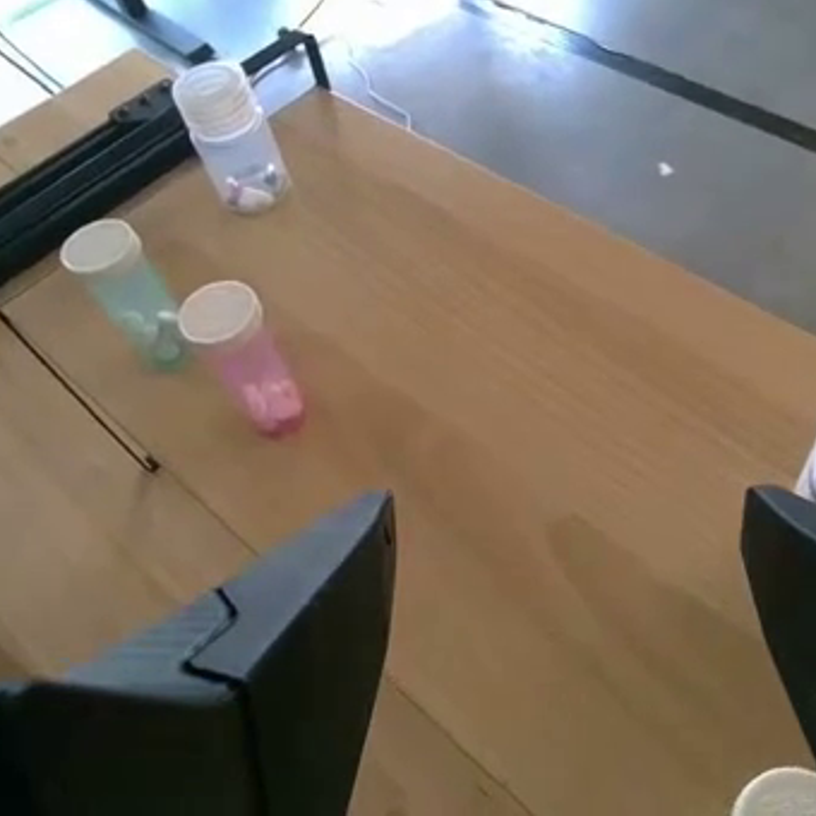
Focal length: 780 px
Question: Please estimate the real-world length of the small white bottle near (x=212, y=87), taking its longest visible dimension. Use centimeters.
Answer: 6.5

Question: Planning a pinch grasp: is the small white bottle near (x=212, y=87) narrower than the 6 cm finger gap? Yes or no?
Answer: Yes.

